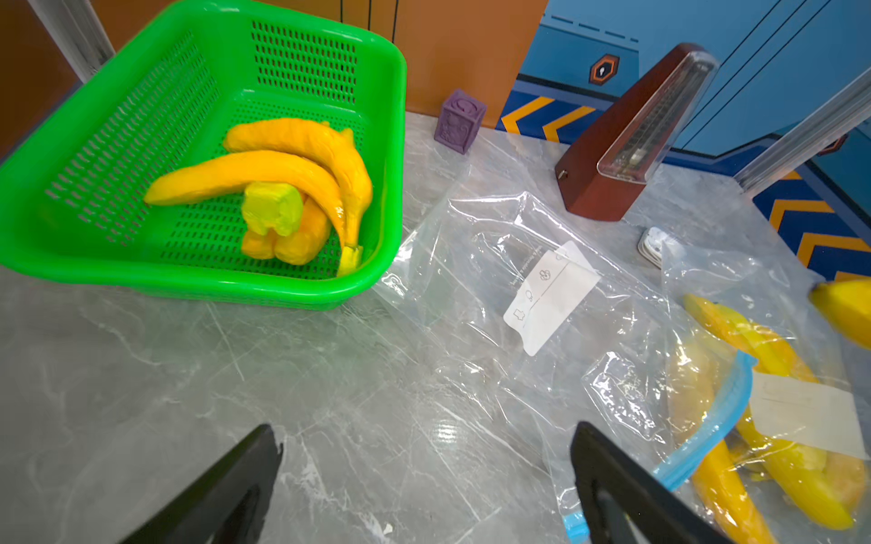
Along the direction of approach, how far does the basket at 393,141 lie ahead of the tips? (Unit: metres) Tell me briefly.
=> The approach depth from the fingertips to the basket at 393,141 is about 0.259 m.
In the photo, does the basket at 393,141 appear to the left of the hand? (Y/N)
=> Y
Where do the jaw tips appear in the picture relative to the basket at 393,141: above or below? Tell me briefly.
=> In the picture, the jaw tips are below the basket at 393,141.
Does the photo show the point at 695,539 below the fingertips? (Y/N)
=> Y.
